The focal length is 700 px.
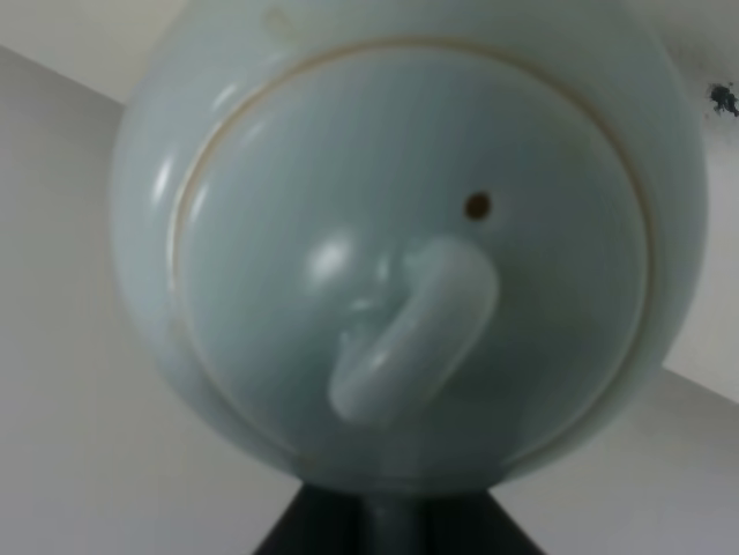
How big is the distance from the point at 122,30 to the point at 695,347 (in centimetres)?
30.6

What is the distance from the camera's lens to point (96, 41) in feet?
1.126

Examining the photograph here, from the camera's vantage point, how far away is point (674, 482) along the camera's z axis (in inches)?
15.22

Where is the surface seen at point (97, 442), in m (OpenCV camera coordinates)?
(-0.156, 0.090, 0.396)

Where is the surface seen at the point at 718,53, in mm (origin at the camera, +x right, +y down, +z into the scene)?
(88, -59, 182)

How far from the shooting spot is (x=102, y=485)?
0.393 metres

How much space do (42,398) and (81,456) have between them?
0.130 feet

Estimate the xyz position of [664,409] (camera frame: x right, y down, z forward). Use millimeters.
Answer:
(160, 70, 390)

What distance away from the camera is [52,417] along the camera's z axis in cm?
39.6

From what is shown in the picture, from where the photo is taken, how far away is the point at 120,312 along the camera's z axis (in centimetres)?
41.6

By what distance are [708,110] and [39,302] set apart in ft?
1.190

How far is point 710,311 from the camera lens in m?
0.304

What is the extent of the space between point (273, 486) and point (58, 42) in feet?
0.871

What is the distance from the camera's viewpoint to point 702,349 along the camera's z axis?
340 millimetres

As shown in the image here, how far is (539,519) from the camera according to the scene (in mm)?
376

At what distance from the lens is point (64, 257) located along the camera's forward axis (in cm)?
41.9

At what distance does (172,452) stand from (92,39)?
0.223 meters

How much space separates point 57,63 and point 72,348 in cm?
16.0
